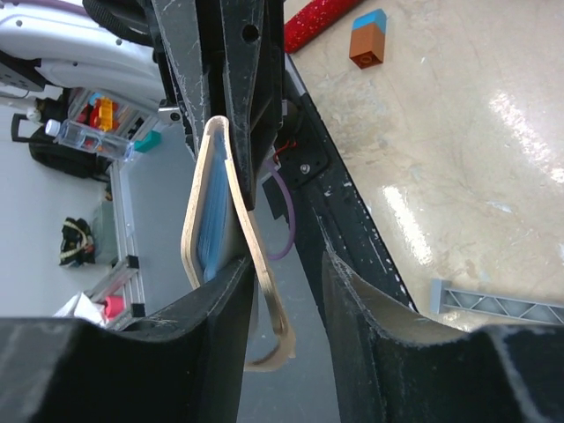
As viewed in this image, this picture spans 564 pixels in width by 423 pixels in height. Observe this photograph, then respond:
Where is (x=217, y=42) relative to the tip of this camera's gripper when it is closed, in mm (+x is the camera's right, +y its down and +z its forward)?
(-34, -105, 22)

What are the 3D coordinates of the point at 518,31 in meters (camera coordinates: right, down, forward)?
(0.227, -0.184, 0.339)

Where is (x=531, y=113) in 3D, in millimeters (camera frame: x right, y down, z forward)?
(227, -97, 320)

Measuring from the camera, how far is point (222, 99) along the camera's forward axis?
0.544ft

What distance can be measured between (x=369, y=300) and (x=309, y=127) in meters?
0.423

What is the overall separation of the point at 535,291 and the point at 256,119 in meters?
0.286

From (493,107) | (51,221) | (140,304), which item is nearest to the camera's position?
(493,107)

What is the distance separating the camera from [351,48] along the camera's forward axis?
0.431 meters

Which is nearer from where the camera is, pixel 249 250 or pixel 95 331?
pixel 95 331

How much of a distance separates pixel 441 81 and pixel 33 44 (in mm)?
425

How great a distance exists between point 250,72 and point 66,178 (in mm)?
2912

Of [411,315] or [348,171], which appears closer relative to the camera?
[411,315]

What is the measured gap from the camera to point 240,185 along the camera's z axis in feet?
0.483

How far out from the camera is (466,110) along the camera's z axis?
1.177ft

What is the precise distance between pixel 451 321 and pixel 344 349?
292 mm

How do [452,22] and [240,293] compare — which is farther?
[452,22]

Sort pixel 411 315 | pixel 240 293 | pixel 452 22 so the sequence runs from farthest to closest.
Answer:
pixel 452 22, pixel 240 293, pixel 411 315

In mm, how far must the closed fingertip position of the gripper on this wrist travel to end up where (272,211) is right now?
360

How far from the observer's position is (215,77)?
0.165 m

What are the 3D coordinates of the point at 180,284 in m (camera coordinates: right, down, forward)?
(-0.198, 0.122, 0.628)

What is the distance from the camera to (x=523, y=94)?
0.327 m

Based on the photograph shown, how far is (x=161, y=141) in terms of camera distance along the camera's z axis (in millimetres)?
762

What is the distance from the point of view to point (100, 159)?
106.79 inches

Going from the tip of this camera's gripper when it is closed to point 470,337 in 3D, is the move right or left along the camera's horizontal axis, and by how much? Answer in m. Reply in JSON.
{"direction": "right", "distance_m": 0.019}

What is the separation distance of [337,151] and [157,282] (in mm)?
446

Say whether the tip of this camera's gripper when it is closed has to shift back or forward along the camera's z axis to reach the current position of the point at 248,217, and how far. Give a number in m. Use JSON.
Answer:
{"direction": "back", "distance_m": 0.023}

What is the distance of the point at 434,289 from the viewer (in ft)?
1.055
